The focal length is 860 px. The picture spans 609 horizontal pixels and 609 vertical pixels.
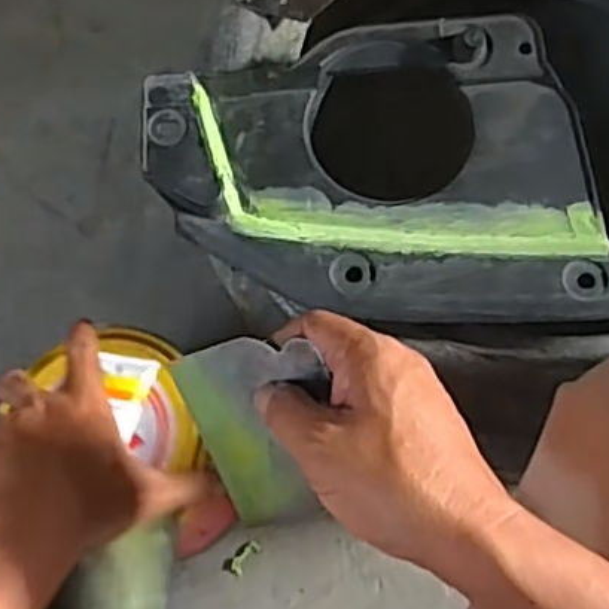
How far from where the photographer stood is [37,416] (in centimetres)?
54.2

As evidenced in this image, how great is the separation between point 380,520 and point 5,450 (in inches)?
9.23

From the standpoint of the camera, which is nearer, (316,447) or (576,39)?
(316,447)

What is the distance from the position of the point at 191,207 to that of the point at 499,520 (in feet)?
1.016

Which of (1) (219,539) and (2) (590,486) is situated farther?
(1) (219,539)

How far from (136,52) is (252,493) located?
54.9cm

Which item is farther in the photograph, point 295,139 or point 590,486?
point 295,139

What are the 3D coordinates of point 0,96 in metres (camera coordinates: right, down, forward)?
(-0.304, -0.211, 0.881)

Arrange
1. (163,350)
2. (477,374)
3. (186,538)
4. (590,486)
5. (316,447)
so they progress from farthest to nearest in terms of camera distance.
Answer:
1. (186,538)
2. (163,350)
3. (477,374)
4. (590,486)
5. (316,447)

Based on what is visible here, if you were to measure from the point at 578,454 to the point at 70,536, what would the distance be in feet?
0.894

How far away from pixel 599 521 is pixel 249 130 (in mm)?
342

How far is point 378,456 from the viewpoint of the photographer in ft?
1.240

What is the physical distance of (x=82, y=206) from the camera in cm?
85.3

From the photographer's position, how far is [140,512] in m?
0.537

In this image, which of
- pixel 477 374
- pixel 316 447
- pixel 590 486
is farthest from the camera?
pixel 477 374

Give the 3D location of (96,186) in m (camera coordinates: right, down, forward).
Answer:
(-0.202, -0.117, 0.860)

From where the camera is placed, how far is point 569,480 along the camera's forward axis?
1.556 feet

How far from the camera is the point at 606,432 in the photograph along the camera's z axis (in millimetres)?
460

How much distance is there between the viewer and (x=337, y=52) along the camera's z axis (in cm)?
61.6

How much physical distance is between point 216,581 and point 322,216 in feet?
1.092

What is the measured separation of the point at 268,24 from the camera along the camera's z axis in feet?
2.142

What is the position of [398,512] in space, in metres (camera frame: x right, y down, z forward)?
(0.040, 0.086, 0.375)

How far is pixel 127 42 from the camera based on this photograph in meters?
0.886
